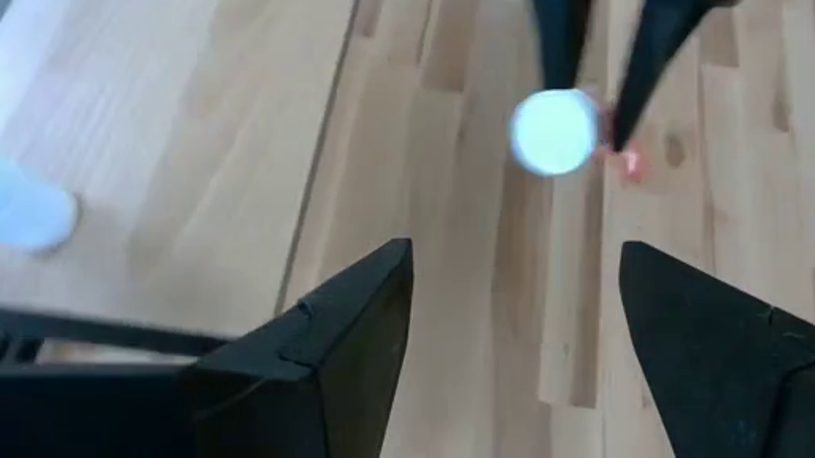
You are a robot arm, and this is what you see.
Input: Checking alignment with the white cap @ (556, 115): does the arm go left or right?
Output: Right
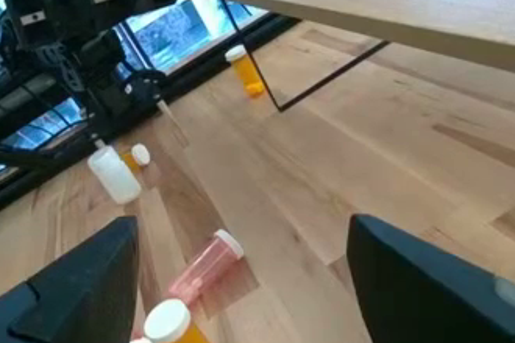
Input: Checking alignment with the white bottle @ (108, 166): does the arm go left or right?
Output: Left
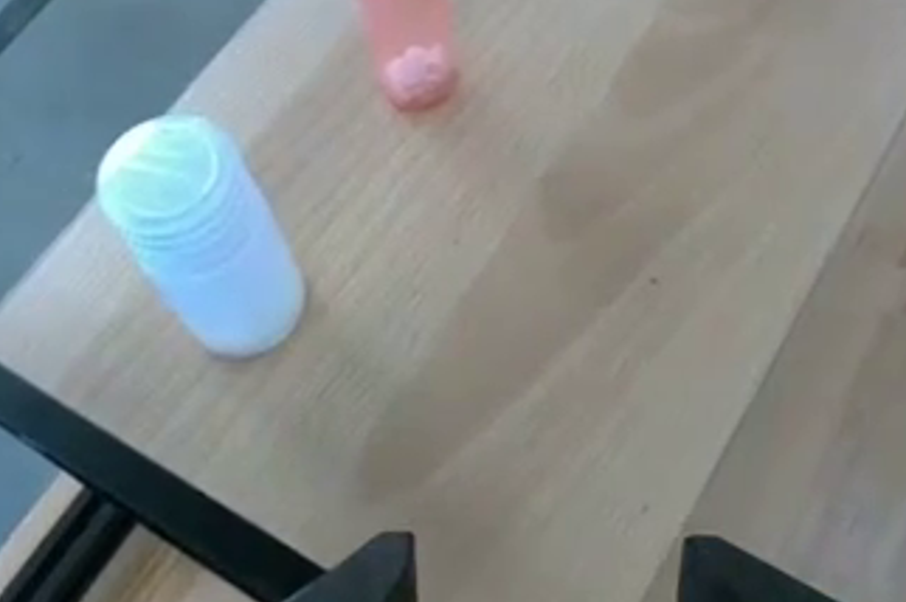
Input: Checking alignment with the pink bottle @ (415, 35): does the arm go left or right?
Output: Left
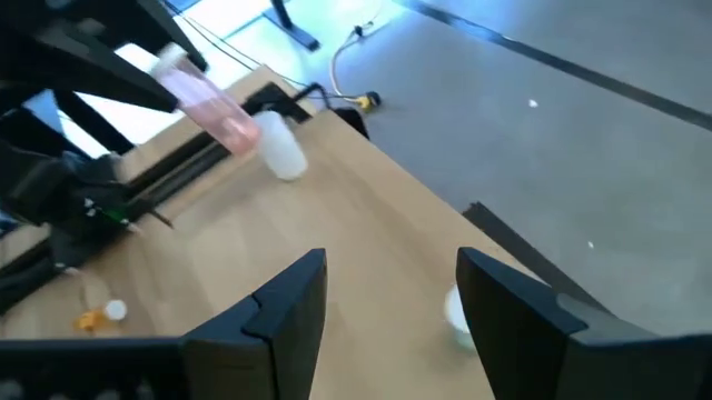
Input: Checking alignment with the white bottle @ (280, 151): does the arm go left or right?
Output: Left
